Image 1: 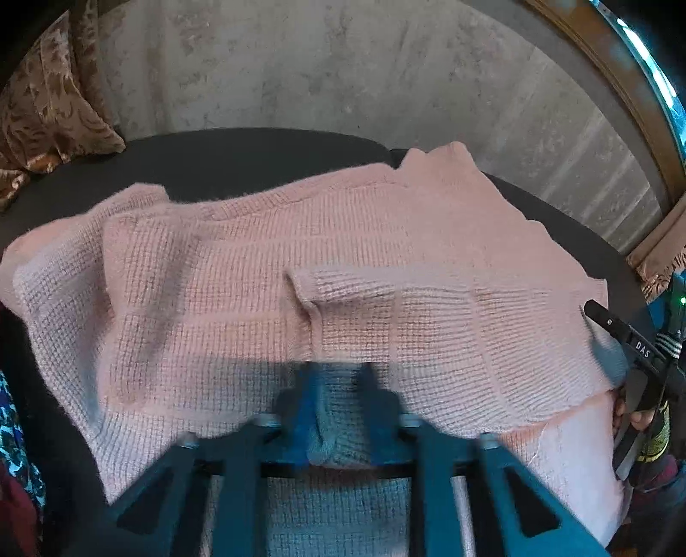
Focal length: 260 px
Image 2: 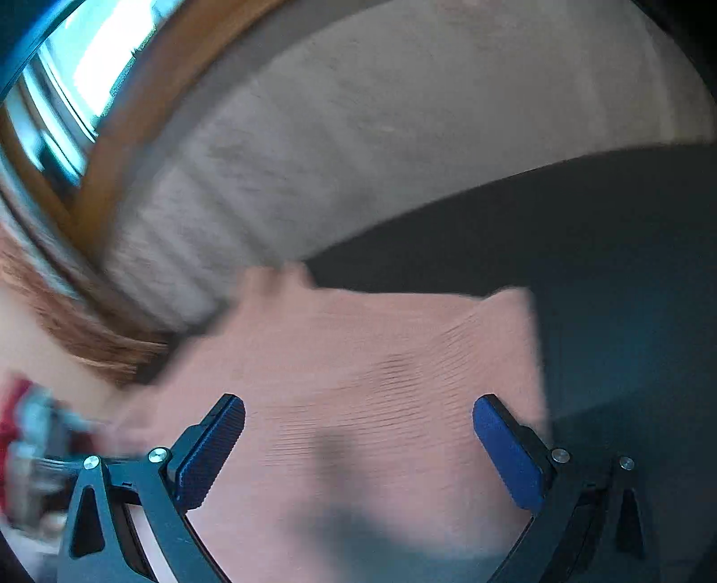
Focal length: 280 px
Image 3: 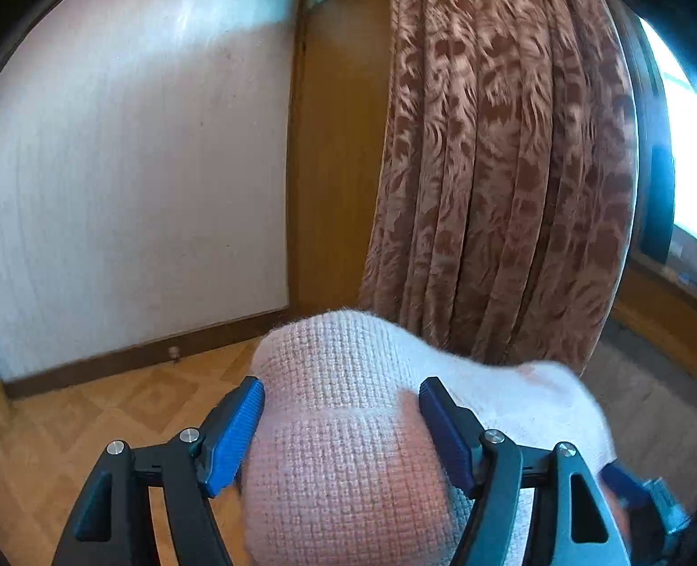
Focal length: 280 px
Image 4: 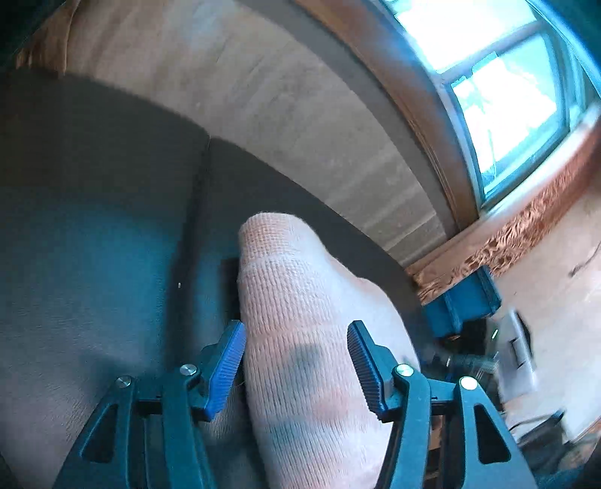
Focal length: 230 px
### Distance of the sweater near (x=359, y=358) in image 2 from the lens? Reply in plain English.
The depth of the sweater near (x=359, y=358) in image 2 is 18.7 centimetres.

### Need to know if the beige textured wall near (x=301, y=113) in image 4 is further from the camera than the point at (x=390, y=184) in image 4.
No.

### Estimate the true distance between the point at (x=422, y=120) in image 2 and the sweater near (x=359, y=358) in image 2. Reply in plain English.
The 3D distance between the point at (x=422, y=120) in image 2 and the sweater near (x=359, y=358) in image 2 comes to 23.5 centimetres.

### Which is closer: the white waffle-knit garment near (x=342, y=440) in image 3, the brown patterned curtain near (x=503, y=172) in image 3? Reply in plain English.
Of the white waffle-knit garment near (x=342, y=440) in image 3 and the brown patterned curtain near (x=503, y=172) in image 3, nearest the camera position is the white waffle-knit garment.

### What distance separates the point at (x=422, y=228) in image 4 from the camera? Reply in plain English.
The camera's distance to the point at (x=422, y=228) in image 4 comes out to 81.1 centimetres.

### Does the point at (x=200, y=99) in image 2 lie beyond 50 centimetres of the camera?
No.

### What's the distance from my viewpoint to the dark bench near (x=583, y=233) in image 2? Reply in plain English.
The dark bench near (x=583, y=233) in image 2 lies at roughly 15.1 centimetres from the camera.

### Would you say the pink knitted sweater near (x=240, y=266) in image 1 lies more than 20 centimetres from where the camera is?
No.

